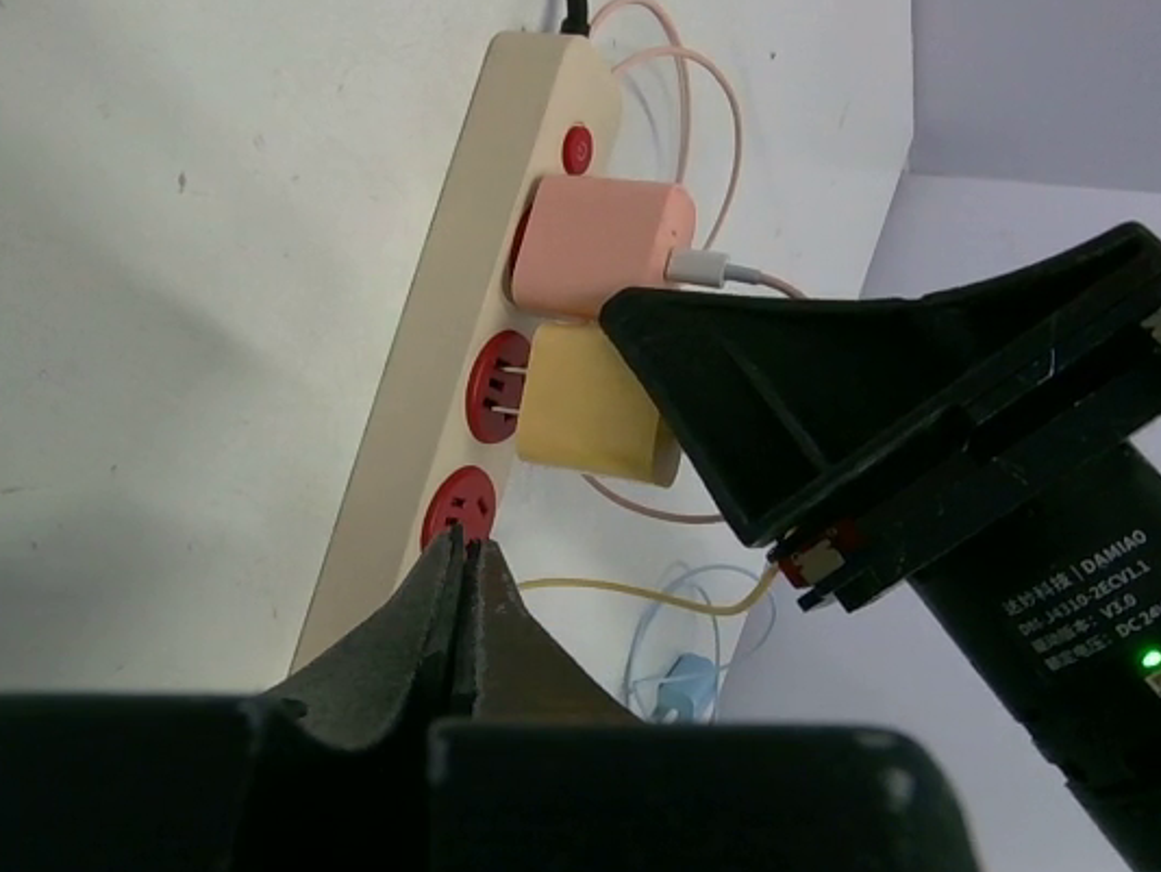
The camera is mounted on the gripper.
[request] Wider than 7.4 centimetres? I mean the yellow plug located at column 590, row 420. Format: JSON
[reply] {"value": false}
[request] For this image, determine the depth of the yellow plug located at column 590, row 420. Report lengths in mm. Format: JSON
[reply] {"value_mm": 232}
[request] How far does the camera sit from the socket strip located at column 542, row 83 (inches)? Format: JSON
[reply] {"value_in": 10.1}
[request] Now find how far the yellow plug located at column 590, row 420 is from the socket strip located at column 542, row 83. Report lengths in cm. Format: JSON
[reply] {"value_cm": 10.7}
